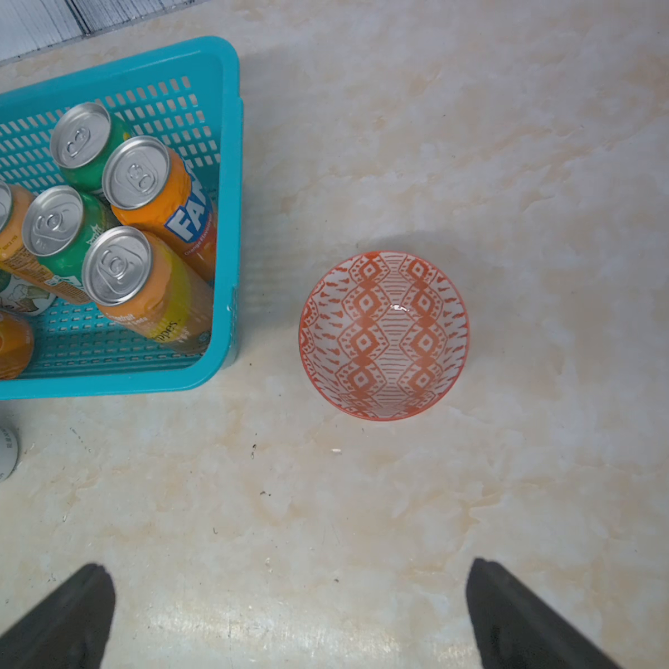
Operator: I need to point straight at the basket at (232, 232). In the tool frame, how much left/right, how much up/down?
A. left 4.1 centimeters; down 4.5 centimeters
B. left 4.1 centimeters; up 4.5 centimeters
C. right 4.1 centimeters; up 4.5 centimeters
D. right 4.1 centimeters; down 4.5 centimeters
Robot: B
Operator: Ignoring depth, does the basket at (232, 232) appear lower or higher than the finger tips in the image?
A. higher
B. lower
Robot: A
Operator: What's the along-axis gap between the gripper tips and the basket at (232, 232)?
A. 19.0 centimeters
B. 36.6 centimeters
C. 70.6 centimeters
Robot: A
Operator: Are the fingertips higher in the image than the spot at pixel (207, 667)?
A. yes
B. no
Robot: A
